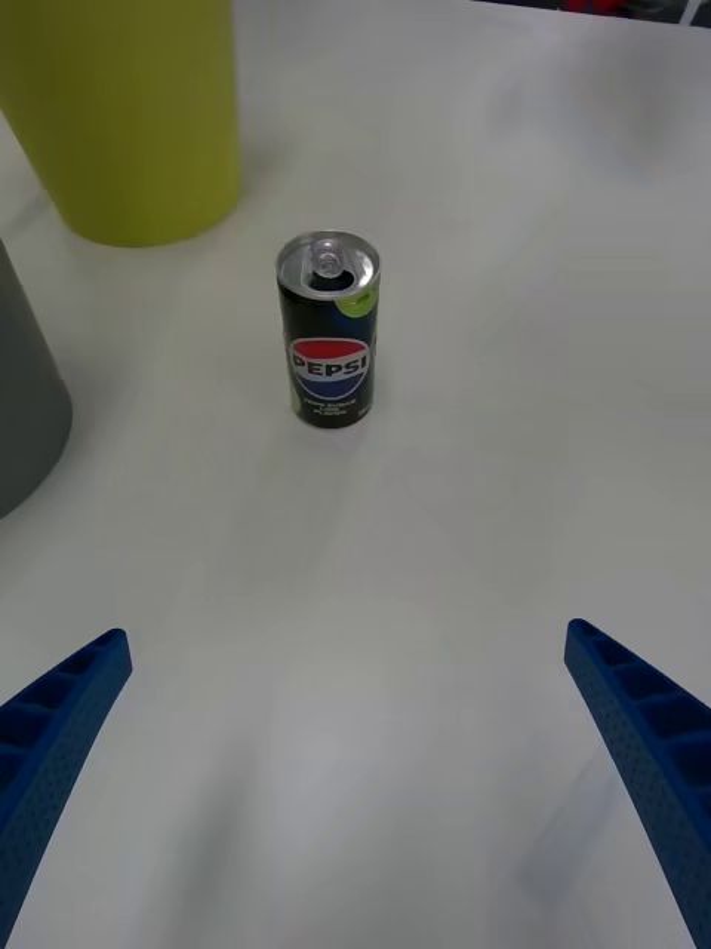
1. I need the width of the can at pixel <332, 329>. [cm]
My estimate is 4.8 cm.
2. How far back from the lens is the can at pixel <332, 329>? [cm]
29.0 cm, roughly.
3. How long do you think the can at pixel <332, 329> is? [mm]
I make the can at pixel <332, 329> about 113 mm.
